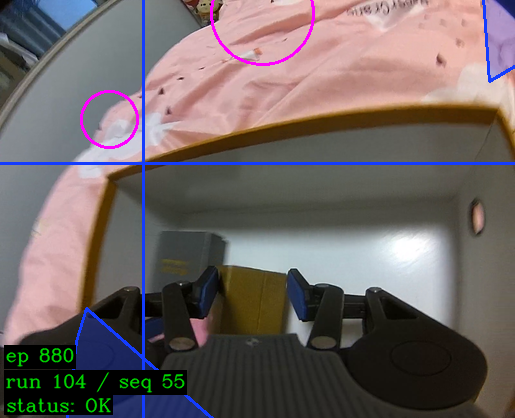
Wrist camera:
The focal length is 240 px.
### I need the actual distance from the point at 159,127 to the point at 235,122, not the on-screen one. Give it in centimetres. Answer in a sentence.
From the point at 159,127 to the point at 235,122 it is 11.3 centimeters.

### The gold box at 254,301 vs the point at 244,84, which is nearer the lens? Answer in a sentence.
Of the gold box at 254,301 and the point at 244,84, nearest the camera position is the gold box at 254,301.

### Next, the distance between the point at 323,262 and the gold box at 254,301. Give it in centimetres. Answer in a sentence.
The distance separating the point at 323,262 and the gold box at 254,301 is roughly 8.3 centimeters.

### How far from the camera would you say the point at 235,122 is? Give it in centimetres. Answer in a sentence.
The point at 235,122 appears at a camera distance of 27.6 centimeters.

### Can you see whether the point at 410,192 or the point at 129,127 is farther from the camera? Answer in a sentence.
Out of the point at 410,192 and the point at 129,127, the one further from the camera is the point at 129,127.

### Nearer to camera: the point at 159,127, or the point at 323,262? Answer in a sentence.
When the point at 159,127 and the point at 323,262 are compared by distance to the camera, the closer is the point at 323,262.

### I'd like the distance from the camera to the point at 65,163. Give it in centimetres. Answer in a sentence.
From the lens, the point at 65,163 is about 87.4 centimeters away.

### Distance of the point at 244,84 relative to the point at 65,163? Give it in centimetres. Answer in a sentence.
distance from the point at 65,163 to the point at 244,84 is roughly 107.2 centimeters

